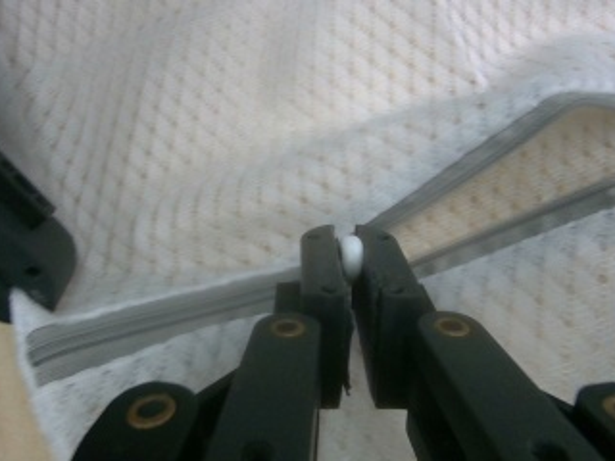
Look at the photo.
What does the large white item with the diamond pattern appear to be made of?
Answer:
Quilted or textured fabric
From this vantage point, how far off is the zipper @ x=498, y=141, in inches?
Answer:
5.1 inches.
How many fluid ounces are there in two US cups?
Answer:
16 fluid ounces
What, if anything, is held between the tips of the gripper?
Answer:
A small white piece, possibly a zipper pull
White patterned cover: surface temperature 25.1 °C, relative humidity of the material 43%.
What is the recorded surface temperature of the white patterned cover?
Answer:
25.1 °C
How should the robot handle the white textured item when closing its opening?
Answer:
Hold the material flat and pull the slider gently along the track so that nothing snags.
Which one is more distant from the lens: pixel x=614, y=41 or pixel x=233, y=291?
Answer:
Pixel x=614, y=41.
